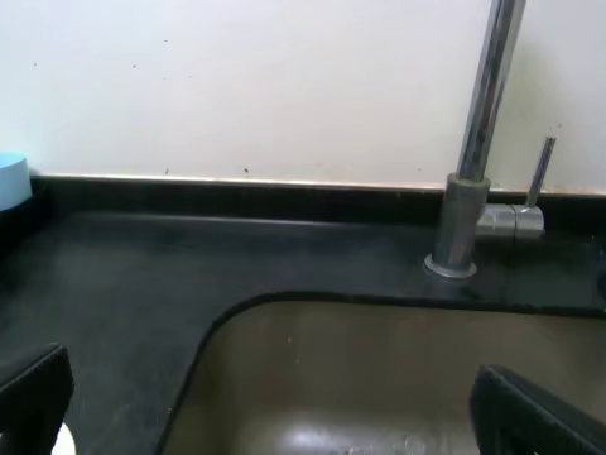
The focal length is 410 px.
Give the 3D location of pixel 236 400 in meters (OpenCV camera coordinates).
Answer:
(-0.058, 0.151, 0.355)

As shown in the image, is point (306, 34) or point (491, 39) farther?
point (306, 34)

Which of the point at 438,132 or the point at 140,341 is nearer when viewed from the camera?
the point at 140,341

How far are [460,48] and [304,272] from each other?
0.277 meters

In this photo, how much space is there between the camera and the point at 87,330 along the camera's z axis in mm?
328

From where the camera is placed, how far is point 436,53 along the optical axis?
436 mm

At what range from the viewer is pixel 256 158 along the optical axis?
1.610 ft

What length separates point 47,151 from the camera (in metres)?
0.494

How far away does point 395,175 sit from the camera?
49.4cm

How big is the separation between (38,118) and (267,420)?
0.434 meters

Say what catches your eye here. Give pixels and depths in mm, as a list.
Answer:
- tap [475,151]: 370 mm

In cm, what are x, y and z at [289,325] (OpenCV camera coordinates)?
(-1.3, 9.0, 38.2)

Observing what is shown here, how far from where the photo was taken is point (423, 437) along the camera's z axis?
373 mm

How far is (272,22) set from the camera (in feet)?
1.397

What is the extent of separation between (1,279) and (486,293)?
0.467 metres

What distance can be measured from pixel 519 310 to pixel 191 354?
28.6 centimetres

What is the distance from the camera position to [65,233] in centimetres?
47.2

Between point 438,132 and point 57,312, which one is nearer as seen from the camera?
point 57,312
